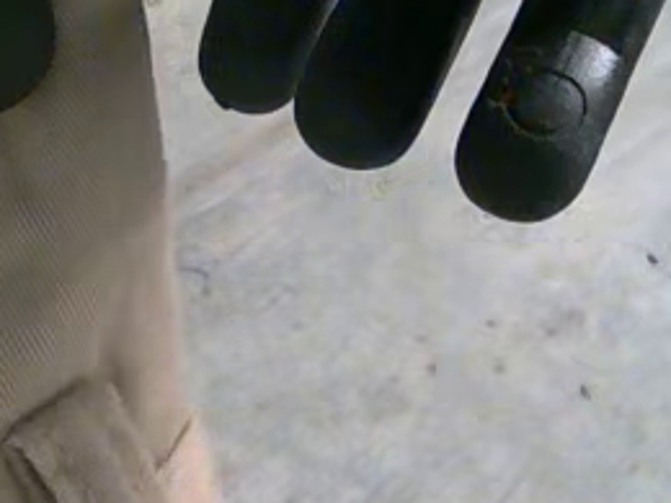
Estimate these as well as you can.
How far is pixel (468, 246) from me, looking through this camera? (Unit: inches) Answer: 26.8 in from the camera.
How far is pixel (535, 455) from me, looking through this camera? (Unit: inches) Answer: 24.5 in from the camera.
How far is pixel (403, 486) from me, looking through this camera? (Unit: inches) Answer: 23.1 in from the camera.
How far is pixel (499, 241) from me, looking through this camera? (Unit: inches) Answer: 27.1 in from the camera.
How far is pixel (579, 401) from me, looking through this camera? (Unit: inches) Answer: 25.5 in from the camera.
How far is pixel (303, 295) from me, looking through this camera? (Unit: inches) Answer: 24.6 in from the camera.
